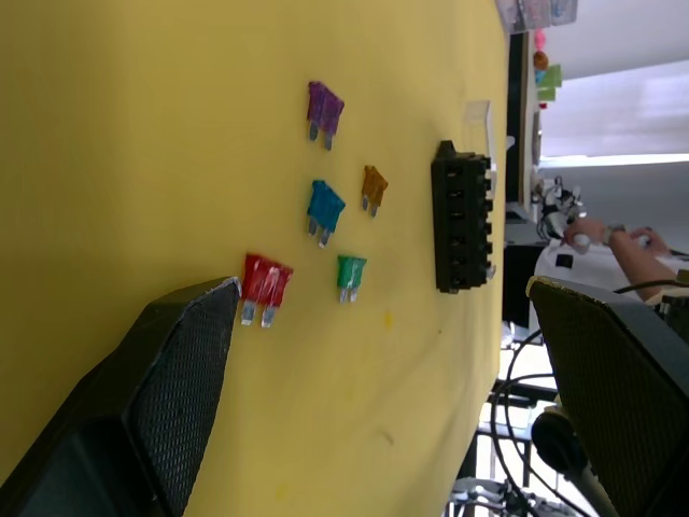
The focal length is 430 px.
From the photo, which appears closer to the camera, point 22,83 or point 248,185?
point 22,83

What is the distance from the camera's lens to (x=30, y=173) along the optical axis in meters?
0.064

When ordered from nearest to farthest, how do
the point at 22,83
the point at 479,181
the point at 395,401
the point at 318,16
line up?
the point at 22,83
the point at 318,16
the point at 395,401
the point at 479,181

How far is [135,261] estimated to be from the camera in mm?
81

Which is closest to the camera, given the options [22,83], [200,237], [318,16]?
[22,83]

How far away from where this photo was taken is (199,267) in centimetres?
9.6

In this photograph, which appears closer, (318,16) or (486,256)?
(318,16)

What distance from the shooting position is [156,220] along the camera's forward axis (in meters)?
0.084

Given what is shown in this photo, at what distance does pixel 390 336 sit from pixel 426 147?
12.4cm

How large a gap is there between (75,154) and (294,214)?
6.6 centimetres

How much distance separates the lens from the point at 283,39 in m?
0.121

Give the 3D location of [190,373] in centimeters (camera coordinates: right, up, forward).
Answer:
(-2.6, -2.0, 7.2)

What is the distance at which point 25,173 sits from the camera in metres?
0.063

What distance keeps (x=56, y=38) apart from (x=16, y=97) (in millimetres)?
12

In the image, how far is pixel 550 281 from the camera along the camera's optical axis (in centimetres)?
9.4

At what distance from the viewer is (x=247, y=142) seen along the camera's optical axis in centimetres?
10.8

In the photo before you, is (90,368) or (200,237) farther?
(200,237)

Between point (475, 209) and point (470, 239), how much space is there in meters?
0.020

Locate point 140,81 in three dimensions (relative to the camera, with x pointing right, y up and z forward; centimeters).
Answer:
(-3.8, 3.3, 8.0)

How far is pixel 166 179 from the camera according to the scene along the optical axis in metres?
0.086

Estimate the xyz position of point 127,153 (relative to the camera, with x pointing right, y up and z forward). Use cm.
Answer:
(-3.9, 1.9, 7.8)

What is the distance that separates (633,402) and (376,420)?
14.4cm

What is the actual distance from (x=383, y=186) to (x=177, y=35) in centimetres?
11.9
